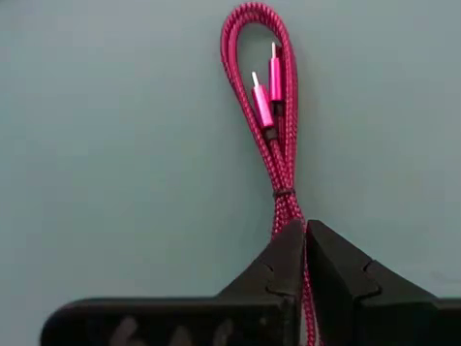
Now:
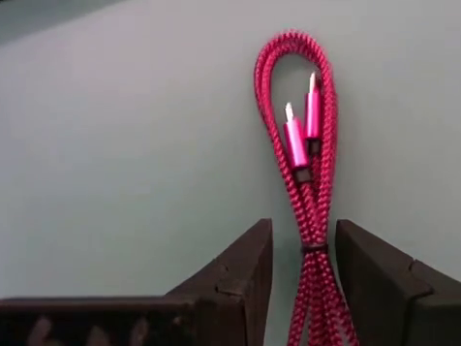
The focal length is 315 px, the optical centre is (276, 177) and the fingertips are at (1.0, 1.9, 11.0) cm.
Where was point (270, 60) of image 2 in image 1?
[235, 29]
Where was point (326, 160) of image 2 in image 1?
[289, 120]
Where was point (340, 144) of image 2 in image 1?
[297, 112]
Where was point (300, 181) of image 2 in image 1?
[269, 139]
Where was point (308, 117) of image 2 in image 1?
[272, 82]
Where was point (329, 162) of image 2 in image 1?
[292, 122]
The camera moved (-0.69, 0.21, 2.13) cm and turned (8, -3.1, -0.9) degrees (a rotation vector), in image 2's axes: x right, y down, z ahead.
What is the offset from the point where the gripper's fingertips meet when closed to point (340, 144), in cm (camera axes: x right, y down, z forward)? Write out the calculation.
Same point in image 1: (297, 112)
Lens distortion: small
Corrected for the turn = (297, 112) rotated by (-8, 3.1, 0.9) degrees = (314, 157)
Disparity in x = 314 - 340 = -26 px
Pixels from centre = 314 - 276 = 38 px
Depth = (focal length * move right - pixels from centre * move ahead) / disparity = (315 * (-0.69) - 38 * 2.13) / (-26) = (-217.35 - 80.94) / (-26) = -298.29 / (-26) = 11.5 cm
Right of the camera = (x - centre x) * depth / focal length = (340 - 276) * 11.5 / 315 = 2.3 cm
Down from the camera = (y - centre y) * depth / focal length = (144 - 177) * 11.5 / 315 = -1.2 cm
From the fingertips = (right, down, depth) - fingertips = (2.3, -1.2, 11.5) - (1.0, 1.9, 11.0) = (1.3, -3.1, 0.5) cm
Between the fingers? no
